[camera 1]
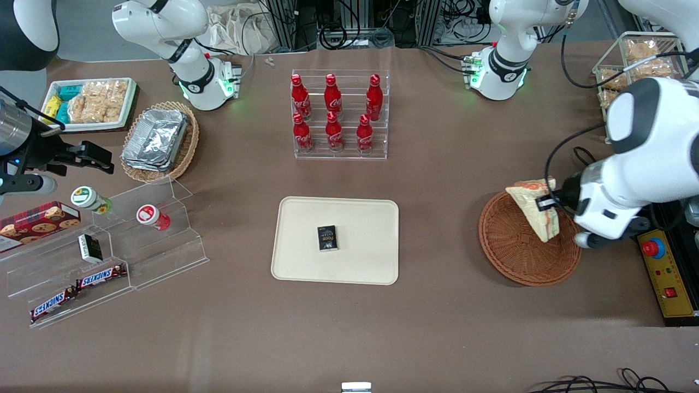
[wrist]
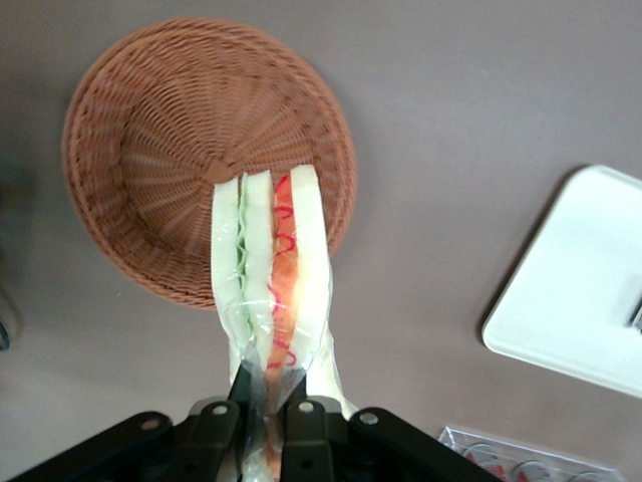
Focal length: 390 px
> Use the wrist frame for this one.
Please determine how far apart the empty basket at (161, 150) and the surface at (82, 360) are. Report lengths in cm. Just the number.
32.5
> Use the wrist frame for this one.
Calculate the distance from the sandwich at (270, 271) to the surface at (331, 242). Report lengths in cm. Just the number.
27.8
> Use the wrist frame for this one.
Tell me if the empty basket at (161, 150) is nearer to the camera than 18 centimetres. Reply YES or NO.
NO
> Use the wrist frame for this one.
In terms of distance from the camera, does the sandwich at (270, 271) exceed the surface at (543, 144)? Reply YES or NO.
NO
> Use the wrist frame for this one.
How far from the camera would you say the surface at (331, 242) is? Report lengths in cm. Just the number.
41.6
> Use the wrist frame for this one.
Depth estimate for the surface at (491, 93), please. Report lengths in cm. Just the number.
42.0
